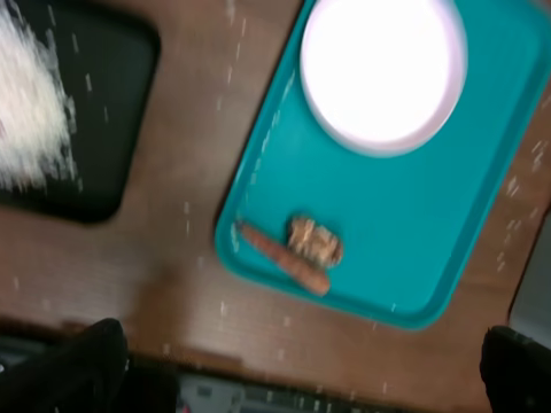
[request] In standard image coordinates, is the x value of the black tray at (118, 44) greater than half the image width?
[reply] No
[request] If I flick the white bowl at (385, 46) sideways toward whichever left-or-right border of the image is closest, does it go right or left?
[reply] Right
[request] To put the rice at the image centre by turning the camera, should the camera turn left or right?
[reply] Left
[request] If we cropped this photo down to only its right half, would the white bowl at (385, 46) still be in it?
[reply] Yes
